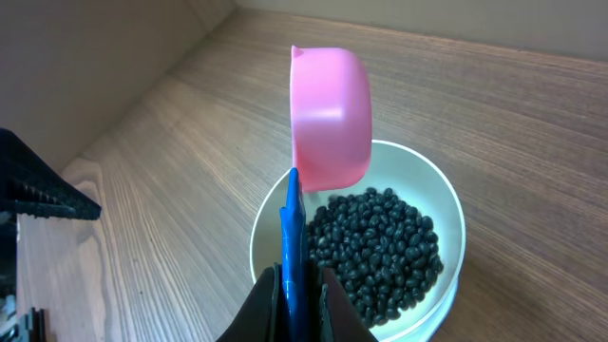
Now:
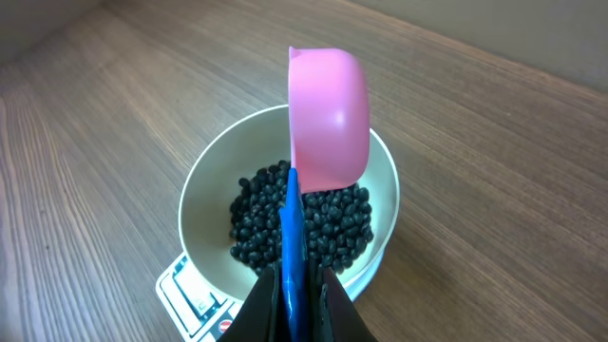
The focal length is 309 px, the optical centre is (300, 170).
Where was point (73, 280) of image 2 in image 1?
[163, 322]
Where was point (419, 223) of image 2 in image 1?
[494, 247]
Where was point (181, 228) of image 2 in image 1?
[253, 267]
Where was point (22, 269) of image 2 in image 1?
[123, 312]
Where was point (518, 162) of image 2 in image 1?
[606, 169]
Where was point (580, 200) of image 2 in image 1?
out of view
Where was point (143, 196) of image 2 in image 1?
[216, 239]
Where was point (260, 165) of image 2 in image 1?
[320, 203]
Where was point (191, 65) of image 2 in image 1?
[246, 113]
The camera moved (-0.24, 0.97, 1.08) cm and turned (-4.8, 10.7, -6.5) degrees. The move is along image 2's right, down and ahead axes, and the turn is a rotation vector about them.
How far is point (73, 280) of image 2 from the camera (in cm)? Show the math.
Match in image 1: (163, 322)
Lens distortion: small
With the camera's turn undone = (163, 322) rotated by (4.8, -10.7, 6.5) degrees = (77, 285)
Disparity in y = 285 - 280 = 5 px, too small to triangulate
Depth ~ 34.8 cm
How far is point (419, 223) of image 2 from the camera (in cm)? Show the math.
Match in image 1: (494, 247)
Lens distortion: small
With the camera's turn undone = (494, 247) rotated by (4.8, -10.7, 6.5) degrees = (411, 231)
Disparity in x = 411 - 419 = -8 px, too small to triangulate
Depth ~ 29.6 cm
